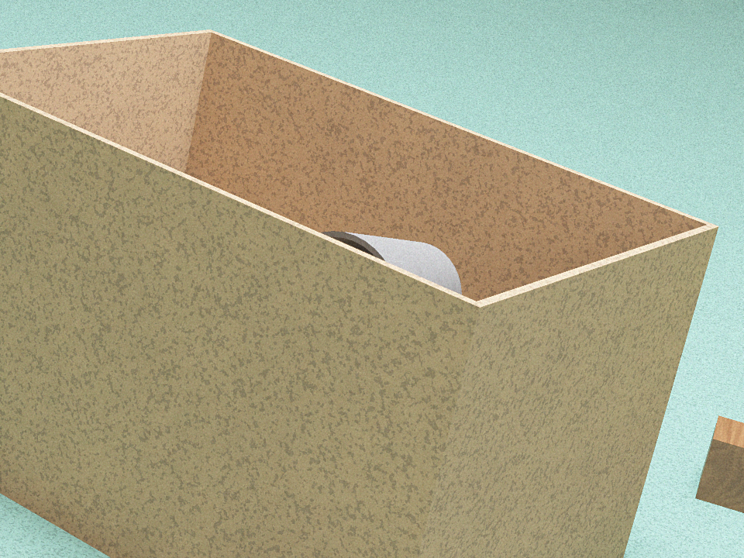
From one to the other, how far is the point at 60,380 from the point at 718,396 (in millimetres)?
605

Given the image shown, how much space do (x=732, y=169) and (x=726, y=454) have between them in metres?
0.92

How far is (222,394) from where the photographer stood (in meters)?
0.98

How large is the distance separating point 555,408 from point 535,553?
9.6 centimetres

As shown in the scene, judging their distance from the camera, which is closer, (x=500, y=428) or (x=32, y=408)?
(x=500, y=428)

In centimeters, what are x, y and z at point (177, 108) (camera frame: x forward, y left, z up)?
(126.7, 12.8, 11.3)

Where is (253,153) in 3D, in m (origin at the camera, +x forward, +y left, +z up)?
(1.265, 0.078, 0.082)

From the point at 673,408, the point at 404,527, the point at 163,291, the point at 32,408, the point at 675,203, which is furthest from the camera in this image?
the point at 675,203

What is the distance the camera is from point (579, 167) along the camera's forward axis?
2.00m

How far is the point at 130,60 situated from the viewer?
1210mm

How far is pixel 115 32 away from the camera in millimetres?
2121

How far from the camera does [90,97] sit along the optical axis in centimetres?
119.1

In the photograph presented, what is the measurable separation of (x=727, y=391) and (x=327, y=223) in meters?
0.40

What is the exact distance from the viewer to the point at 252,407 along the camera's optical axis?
96.6 cm

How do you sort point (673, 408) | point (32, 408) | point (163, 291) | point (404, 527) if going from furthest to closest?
point (673, 408), point (32, 408), point (163, 291), point (404, 527)

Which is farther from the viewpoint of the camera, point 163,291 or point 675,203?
point 675,203

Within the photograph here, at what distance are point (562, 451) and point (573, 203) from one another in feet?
0.58

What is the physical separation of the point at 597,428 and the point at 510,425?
11.1 centimetres

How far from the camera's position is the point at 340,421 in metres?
0.94

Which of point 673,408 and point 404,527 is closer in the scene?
point 404,527

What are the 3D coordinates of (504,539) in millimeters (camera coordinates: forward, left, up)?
(1001, -69, -136)

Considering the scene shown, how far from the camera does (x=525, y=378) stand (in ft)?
3.12

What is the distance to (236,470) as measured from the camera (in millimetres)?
979
